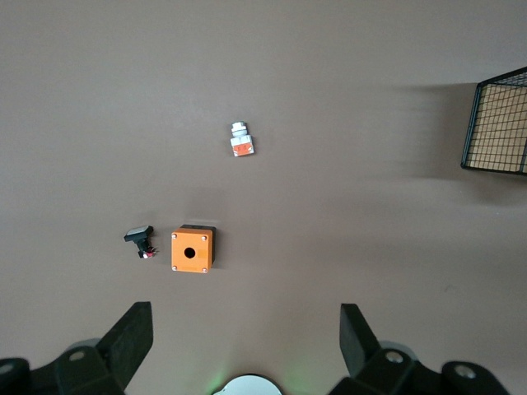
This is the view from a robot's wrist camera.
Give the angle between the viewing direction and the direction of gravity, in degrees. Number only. 10
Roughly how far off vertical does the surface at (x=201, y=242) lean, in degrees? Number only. 88
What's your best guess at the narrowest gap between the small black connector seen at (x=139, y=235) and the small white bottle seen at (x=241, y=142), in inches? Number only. 9.2
